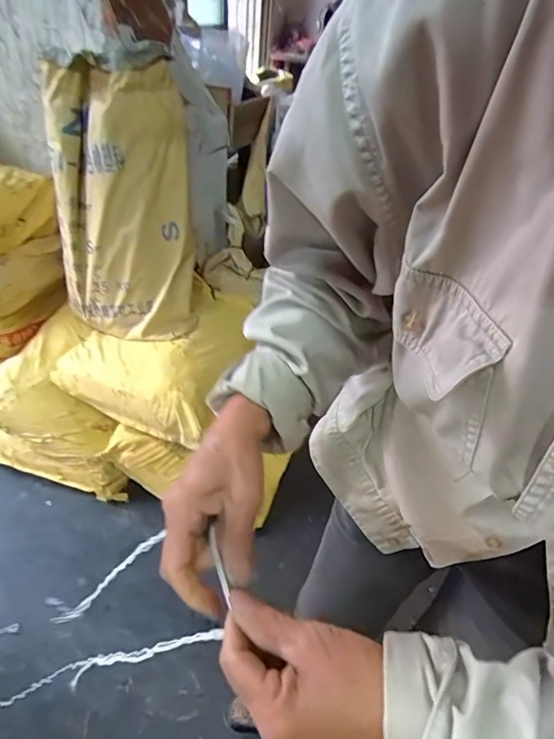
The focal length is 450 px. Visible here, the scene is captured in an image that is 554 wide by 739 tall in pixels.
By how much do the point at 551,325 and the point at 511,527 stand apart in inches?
8.04

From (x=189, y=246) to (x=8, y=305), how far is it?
2.193 feet

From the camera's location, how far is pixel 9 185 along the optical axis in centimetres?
147.0

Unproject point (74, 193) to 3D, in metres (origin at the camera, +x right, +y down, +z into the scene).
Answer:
(-0.545, -0.473, 1.204)

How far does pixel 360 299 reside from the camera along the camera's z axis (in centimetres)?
34.2

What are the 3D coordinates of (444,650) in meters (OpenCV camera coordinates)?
(0.087, 0.147, 0.234)

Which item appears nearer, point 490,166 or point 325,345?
point 490,166

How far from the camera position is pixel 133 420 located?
1197 mm

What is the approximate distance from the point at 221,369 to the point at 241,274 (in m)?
0.499

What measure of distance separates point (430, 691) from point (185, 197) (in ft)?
3.995

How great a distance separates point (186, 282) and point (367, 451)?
979mm

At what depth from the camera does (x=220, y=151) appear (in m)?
1.519

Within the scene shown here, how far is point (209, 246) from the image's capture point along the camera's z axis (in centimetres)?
175.0

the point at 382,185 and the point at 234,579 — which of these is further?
the point at 234,579

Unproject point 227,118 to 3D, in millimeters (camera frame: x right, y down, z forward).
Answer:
(-164, -833, 1485)

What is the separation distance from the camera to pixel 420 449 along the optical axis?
0.380m

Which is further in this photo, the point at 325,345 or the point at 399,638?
the point at 325,345

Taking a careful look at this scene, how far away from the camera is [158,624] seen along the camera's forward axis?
3.413 feet

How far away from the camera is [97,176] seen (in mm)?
1137

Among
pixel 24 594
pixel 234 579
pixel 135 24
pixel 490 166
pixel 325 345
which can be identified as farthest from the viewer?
pixel 135 24

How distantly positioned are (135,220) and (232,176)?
26.56 inches

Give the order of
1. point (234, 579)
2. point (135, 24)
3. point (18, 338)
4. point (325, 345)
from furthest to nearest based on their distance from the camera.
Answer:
point (18, 338)
point (135, 24)
point (325, 345)
point (234, 579)

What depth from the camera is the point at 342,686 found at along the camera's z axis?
0.229m
